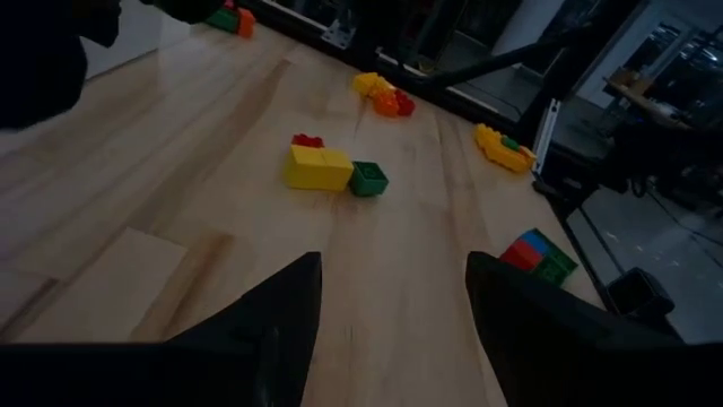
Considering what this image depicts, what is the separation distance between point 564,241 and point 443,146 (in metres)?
0.224

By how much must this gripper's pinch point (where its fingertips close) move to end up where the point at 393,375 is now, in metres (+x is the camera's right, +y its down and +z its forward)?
(0.010, 0.095, 0.136)

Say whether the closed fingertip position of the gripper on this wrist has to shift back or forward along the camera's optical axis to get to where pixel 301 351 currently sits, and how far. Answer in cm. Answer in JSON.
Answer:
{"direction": "back", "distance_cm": 2.5}

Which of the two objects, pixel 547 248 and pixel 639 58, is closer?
pixel 547 248

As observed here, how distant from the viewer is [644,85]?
13.728 feet

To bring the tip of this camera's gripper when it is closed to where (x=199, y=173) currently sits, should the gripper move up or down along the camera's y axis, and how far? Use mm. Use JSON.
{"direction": "up", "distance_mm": 47}

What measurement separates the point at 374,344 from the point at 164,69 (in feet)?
1.244

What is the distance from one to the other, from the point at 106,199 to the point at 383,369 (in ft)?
0.741

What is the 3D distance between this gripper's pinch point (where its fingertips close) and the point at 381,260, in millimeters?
219

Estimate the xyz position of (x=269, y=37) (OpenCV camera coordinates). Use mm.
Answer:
(-163, -291, 628)

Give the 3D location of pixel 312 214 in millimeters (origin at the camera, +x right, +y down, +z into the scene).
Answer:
(-47, 7, 334)

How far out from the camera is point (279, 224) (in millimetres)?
307

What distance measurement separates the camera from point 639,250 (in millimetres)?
3229

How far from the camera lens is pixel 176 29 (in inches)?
19.73

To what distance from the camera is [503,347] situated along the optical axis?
0.275 feet

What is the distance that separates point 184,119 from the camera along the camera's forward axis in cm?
36.0

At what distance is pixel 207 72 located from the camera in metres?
0.448

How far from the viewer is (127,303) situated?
0.686 ft

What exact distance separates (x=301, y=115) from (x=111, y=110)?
205 mm

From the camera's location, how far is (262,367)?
0.062m

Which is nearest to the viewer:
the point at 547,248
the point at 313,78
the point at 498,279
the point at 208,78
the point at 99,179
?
the point at 498,279

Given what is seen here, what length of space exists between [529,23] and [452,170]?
4697 millimetres

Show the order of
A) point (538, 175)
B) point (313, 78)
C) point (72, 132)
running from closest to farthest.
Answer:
point (72, 132), point (313, 78), point (538, 175)

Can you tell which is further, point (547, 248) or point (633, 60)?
point (633, 60)

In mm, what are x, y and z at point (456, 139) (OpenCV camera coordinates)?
(161, -116, 633)

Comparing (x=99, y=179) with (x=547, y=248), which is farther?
(x=547, y=248)

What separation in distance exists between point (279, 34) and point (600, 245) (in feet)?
10.324
